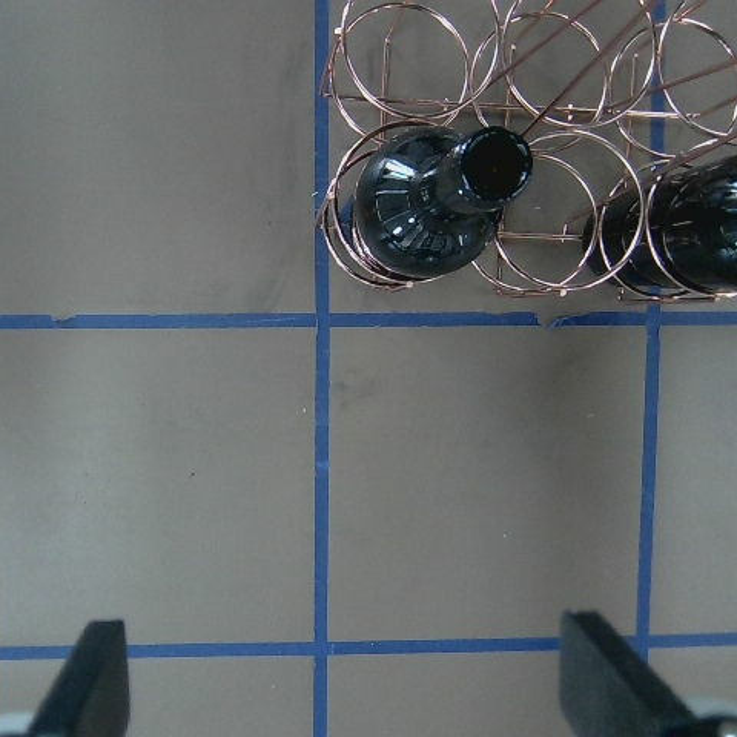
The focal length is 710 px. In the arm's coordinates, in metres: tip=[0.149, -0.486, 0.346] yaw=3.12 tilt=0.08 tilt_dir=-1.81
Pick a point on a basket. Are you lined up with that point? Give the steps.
Basket: at (527, 92)
Where the gripper would land: (296, 443)
Offset right in the picture ~ 0.166 m
Offset up in the picture ~ 0.245 m
Picture right, in the arm's axes = (cos(yaw), sin(yaw)) = (cos(3.12), sin(3.12)) = (-1.000, 0.022)
Picture up, in the arm's axes = (-sin(yaw), cos(yaw)) = (-0.022, -1.000)
Move = offset right * picture right + offset up * picture up = 0.166 * (-1.000, 0.022) + 0.245 * (-0.022, -1.000) = (-0.171, -0.241) m
Goal = tip + move = (0.149, -0.486) + (-0.171, -0.241) = (-0.022, -0.727) m
Distance to move = sqrt((-0.171)**2 + (-0.241)**2) = 0.296 m
Lined up (within 0.02 m)? 0.296 >= 0.02, so no
